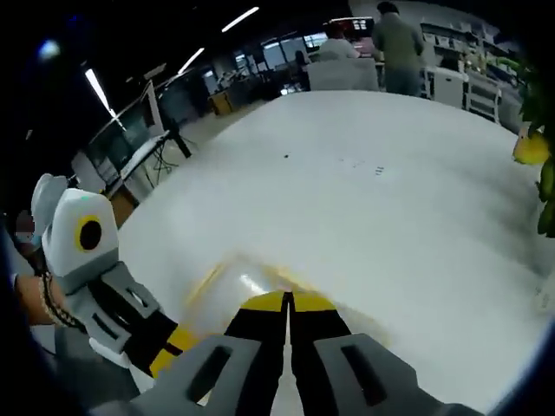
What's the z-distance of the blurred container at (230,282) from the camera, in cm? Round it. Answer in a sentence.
Measured from the camera, the blurred container at (230,282) is 24 centimetres away.

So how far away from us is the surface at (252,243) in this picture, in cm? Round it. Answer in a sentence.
Seen from the camera, the surface at (252,243) lies at a depth of 28 centimetres.

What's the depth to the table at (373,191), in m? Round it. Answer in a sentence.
The table at (373,191) lies at roughly 0.27 metres from the camera.

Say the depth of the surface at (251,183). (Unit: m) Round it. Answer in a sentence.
The camera is separated from the surface at (251,183) by 0.39 metres.

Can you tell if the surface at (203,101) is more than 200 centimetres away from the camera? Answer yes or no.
yes

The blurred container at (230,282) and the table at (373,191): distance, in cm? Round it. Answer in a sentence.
Measured in 3D, the distance from the blurred container at (230,282) to the table at (373,191) is 26 centimetres.

